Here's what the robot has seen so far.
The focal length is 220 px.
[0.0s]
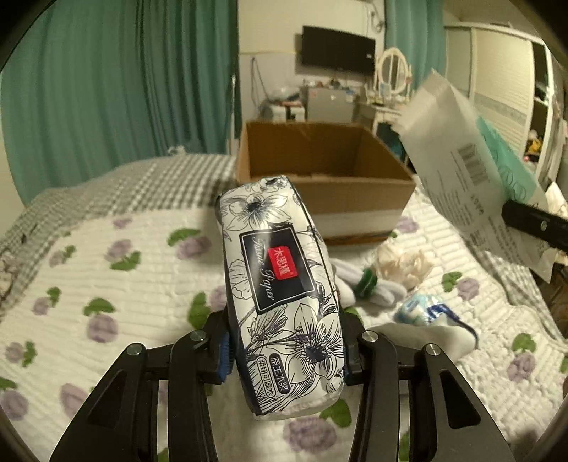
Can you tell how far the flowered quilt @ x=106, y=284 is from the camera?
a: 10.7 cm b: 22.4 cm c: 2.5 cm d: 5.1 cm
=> b
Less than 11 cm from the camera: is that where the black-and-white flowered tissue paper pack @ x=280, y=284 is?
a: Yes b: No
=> a
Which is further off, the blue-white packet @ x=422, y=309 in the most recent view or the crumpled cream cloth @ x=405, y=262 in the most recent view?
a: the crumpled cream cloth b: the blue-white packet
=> a
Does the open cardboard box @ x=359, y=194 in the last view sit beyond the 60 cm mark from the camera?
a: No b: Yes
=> a
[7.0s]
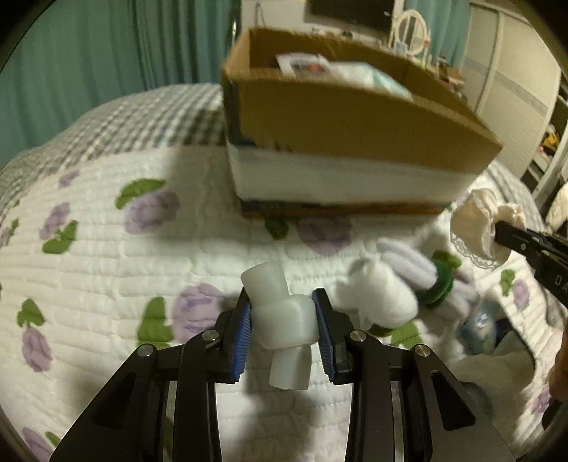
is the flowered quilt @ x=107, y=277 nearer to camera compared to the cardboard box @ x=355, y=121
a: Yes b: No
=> b
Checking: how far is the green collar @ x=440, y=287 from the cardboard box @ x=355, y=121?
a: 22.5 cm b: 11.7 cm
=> b
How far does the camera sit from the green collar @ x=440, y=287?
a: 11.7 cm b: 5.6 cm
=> a
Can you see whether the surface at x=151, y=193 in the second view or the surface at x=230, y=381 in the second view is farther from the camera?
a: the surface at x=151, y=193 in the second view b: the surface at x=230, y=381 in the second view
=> a
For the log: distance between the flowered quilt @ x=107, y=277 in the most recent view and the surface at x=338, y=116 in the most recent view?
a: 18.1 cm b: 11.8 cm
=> a
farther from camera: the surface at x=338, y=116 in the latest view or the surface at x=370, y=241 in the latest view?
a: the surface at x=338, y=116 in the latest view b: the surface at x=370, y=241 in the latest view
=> b
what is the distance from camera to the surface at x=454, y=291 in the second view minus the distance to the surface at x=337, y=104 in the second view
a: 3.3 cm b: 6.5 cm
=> a
